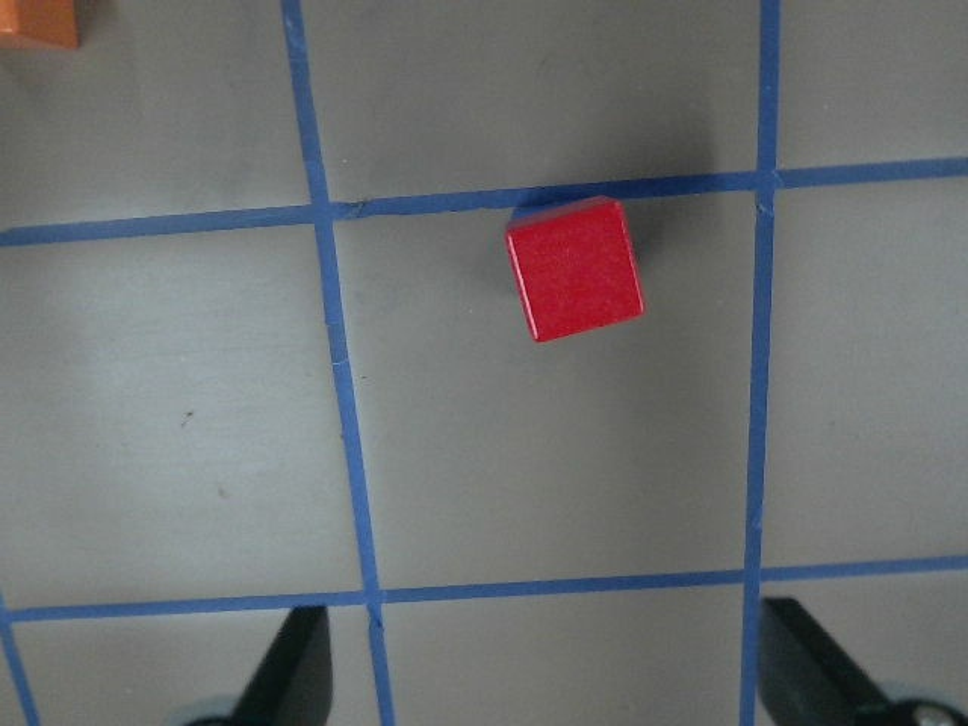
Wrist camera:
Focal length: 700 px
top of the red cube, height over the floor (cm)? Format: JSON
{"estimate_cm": 9.4}
